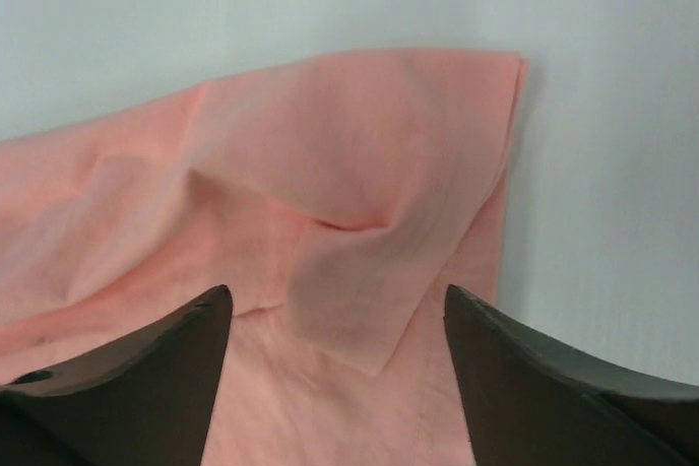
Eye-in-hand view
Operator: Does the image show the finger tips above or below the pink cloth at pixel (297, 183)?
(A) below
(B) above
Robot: A
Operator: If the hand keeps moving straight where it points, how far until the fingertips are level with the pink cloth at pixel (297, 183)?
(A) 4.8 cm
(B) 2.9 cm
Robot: A
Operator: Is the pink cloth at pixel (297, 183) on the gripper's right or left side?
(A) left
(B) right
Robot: A
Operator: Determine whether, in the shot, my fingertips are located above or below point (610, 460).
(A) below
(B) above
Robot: B
